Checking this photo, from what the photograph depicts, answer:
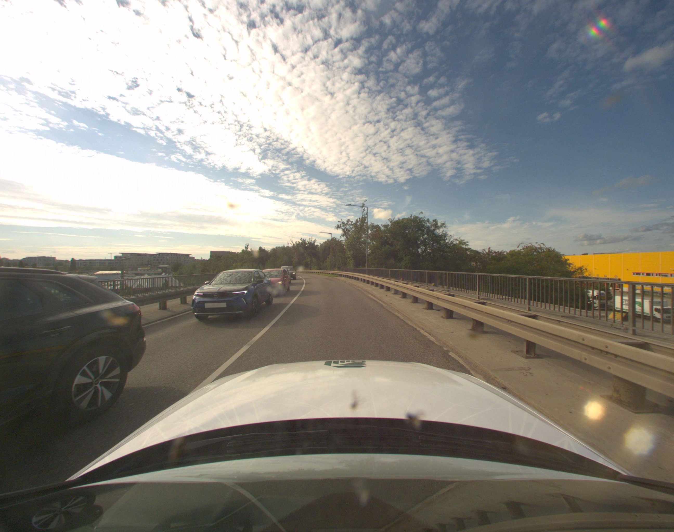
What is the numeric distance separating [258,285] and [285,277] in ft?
18.1

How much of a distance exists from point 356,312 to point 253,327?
317 cm

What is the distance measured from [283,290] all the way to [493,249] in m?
36.1

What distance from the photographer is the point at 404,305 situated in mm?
8456

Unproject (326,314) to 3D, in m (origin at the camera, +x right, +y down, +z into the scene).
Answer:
(-0.46, 1.52, 7.80)

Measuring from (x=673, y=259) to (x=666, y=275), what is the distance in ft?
18.0

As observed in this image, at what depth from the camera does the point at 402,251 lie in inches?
1197

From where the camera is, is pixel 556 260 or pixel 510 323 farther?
pixel 556 260

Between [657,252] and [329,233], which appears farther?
[657,252]

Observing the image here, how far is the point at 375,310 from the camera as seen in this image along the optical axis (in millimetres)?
8332

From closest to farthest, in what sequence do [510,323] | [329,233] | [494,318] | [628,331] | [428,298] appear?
[510,323], [494,318], [628,331], [428,298], [329,233]

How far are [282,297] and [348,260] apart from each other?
32.4 m

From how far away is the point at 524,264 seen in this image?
107 feet

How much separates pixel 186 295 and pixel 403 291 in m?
8.89

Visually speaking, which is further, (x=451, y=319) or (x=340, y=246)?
(x=340, y=246)

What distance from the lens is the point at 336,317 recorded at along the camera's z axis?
7.28 meters

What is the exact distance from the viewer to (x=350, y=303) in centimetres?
981

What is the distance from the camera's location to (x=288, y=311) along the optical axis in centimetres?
849

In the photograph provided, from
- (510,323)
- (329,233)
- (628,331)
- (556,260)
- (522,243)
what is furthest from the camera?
(329,233)

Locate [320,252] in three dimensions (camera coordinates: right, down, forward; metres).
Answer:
(-5.10, -2.94, 60.03)

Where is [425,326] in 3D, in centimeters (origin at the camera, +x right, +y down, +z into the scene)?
(190, 140, 575)

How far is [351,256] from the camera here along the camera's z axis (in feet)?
129

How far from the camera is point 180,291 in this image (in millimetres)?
9865
